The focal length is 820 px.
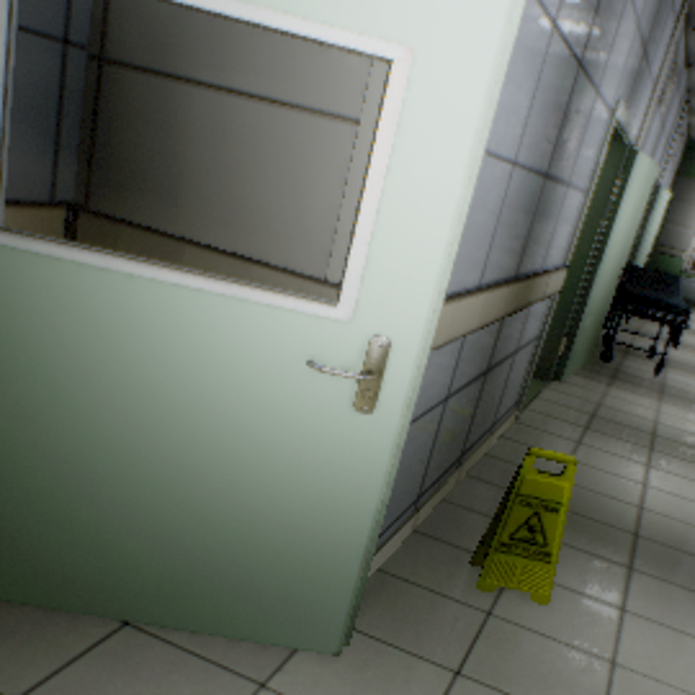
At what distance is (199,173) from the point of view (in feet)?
9.19

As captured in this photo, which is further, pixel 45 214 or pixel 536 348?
pixel 536 348

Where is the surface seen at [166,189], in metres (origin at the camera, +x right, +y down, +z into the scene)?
(-0.60, -0.49, 2.85)

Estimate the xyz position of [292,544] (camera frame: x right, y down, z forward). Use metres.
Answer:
(-0.17, 0.61, 2.45)

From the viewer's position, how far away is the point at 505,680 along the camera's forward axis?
8.80 feet

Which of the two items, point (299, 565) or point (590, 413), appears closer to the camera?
point (299, 565)

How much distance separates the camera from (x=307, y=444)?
93.8 inches

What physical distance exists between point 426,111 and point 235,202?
0.80 meters

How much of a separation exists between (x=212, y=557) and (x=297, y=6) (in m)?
1.49

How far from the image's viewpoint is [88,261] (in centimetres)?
223

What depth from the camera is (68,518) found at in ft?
7.87

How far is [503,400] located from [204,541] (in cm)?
320

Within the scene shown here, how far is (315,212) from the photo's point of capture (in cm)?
267

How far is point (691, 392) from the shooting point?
8.91 metres

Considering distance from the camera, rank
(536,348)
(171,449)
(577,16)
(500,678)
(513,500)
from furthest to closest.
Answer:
(536,348) → (577,16) → (513,500) → (500,678) → (171,449)

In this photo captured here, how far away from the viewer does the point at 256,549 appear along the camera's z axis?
2.45m

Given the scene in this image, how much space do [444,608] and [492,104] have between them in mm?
1818

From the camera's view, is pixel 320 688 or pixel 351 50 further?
pixel 320 688

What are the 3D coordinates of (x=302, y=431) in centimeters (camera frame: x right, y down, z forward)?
(-13, 26, 237)

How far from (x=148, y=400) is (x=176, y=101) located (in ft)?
3.35

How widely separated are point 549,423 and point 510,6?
4.46 meters

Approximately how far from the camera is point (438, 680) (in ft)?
8.51

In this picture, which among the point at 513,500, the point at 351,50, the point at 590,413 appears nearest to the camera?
the point at 351,50
